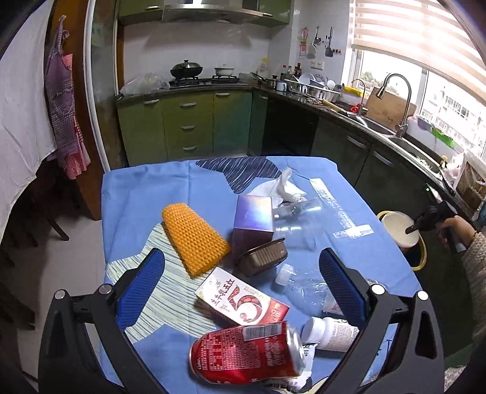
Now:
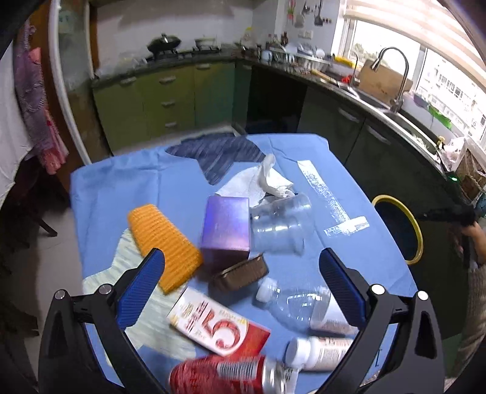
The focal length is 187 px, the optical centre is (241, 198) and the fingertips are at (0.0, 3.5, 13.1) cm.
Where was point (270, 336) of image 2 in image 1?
[289, 311]
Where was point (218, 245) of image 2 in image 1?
[249, 226]
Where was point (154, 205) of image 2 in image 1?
[186, 204]
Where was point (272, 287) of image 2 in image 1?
[289, 271]
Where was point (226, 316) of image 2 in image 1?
[250, 292]
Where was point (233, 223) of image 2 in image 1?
[260, 212]
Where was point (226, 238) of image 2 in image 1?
[255, 222]
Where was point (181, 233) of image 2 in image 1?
[210, 226]
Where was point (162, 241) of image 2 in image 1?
[194, 231]
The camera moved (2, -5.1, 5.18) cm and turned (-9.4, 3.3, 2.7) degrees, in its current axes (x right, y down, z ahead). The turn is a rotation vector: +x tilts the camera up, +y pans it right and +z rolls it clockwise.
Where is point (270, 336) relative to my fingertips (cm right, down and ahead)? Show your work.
In image 1: (289, 311)
Lens distortion: too large to triangulate
Depth ≈ 19.0 cm
Right of the camera ≈ 3.8 cm
Down from the camera ≈ 17.8 cm
Offset = (right, down, depth) - fingertips = (3.8, 17.8, 19.0) - (0.0, 3.5, 13.1) = (3.8, 14.3, 5.9) cm
Between the fingers? no
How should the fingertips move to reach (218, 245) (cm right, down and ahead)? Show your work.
In image 1: (249, 226)
Lens distortion: small
Without the rotation = (249, 226) rotated by (9.4, -3.3, -2.7) degrees = (239, 195)
Parallax in y = 195 - 245 = -50 px
Pixels from centre = 195 - 198 = -3 px
Depth = (focal length × move down - pixels from centre × move ahead) / parallax = (187 × (-5.1) - (-3) × 5.18) / (-50) = (-953.7 - (-15.54)) / (-50) = -938.16 / (-50) = 18.8 cm
Right of the camera = (x - centre x) × depth / focal length = (218 - 241) × 18.8 / 187 = -2.3 cm
Down from the camera = (y - centre y) × depth / focal length = (245 - 198) × 18.8 / 187 = 4.7 cm
Offset = (right, down, depth) - fingertips = (-2.3, 4.7, 18.8) - (0.0, 3.5, 13.1) = (-2.3, 1.2, 5.7) cm
Between the fingers? no
